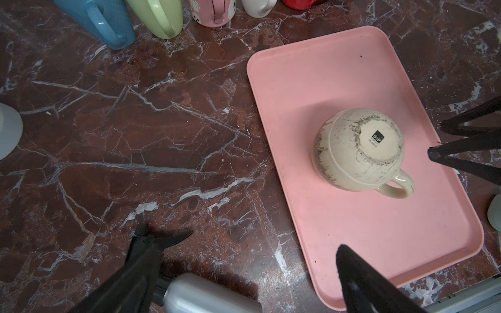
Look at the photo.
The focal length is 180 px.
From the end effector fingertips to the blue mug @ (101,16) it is 12.1 inches.
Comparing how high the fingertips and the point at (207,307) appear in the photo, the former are higher.
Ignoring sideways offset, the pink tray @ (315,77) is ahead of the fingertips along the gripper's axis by 10.7 inches.
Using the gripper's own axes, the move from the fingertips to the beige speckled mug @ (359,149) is 4.8 inches to the right, 0.3 inches up and 4.5 inches forward.
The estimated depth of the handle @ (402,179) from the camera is 8.5 inches.
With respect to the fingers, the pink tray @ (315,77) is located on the right.
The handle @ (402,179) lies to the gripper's right.
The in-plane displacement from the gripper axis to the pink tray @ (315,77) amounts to 4.8 inches to the right and 2.5 inches up.
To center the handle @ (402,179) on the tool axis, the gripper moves 7.5 inches to the right and 1.3 inches down.
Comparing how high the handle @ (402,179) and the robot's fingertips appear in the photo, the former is higher.
